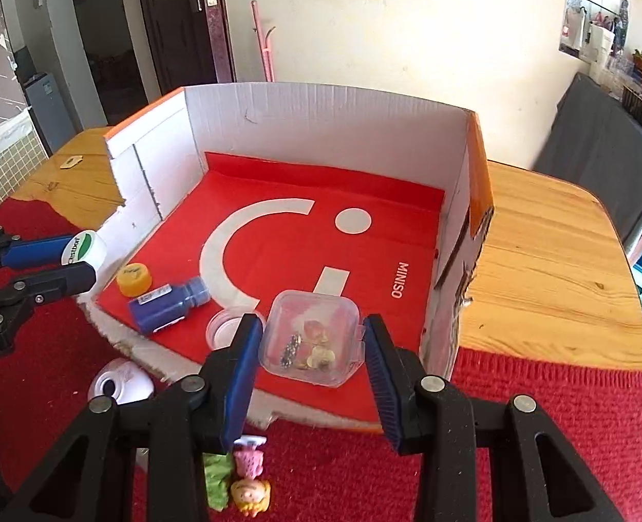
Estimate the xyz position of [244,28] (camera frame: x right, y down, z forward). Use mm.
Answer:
(-277, -863, 924)

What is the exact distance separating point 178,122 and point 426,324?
27.1 centimetres

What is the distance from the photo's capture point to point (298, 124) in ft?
0.82

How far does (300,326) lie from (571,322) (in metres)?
0.22

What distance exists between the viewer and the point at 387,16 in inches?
30.42

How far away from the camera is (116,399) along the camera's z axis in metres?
0.14

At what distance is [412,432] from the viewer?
6.6cm

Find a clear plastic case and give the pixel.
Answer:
(312,343)

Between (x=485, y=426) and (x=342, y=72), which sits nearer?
(x=485, y=426)

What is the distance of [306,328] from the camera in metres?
0.12

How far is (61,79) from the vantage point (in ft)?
4.44

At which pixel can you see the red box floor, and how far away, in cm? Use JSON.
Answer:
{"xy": [397, 279], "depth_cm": 22.0}

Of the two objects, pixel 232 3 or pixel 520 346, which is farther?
pixel 232 3

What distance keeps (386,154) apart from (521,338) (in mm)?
176

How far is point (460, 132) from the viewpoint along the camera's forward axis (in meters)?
0.20

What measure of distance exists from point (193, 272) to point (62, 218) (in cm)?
23.1

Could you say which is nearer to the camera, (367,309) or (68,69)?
(367,309)

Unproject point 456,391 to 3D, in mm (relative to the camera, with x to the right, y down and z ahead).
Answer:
(36, 34, 73)

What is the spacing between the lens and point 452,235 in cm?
20.3
